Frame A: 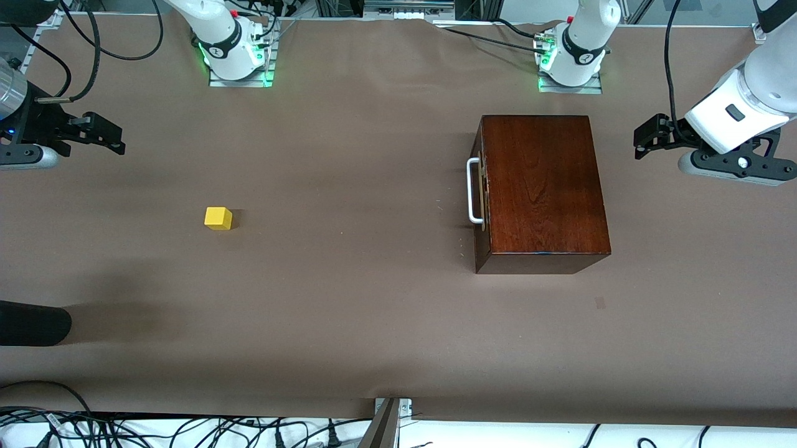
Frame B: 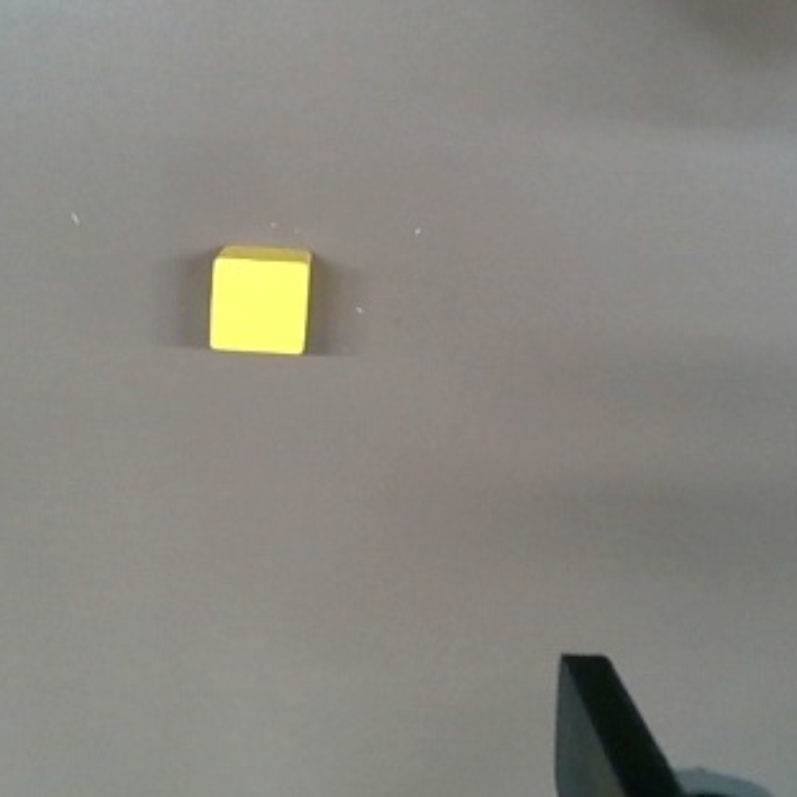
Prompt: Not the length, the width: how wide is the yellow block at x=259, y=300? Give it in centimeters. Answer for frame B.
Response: 5.1

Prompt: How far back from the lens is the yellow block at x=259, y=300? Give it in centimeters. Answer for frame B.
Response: 51.8

